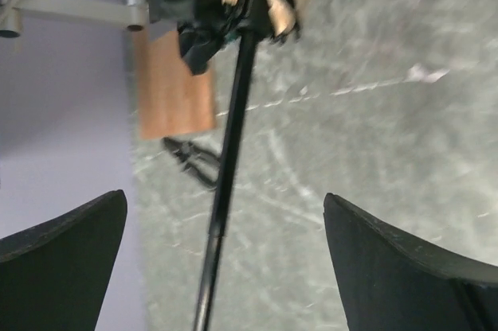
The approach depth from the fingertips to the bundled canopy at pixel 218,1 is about 6.9 centimeters.
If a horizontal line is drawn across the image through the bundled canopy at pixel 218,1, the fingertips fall below it.
